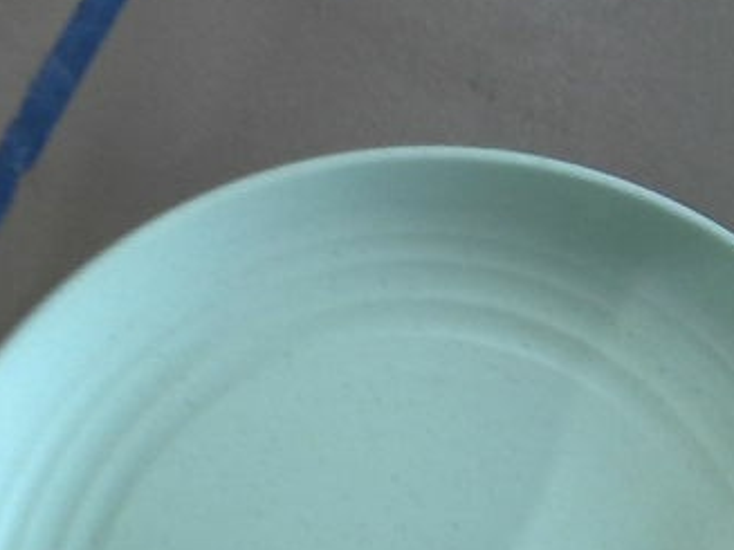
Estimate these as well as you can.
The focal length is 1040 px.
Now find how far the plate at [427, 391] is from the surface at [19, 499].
About 9.3 centimetres
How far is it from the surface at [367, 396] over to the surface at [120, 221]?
About 7.0 centimetres
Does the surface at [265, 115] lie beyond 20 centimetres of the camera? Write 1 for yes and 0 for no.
1
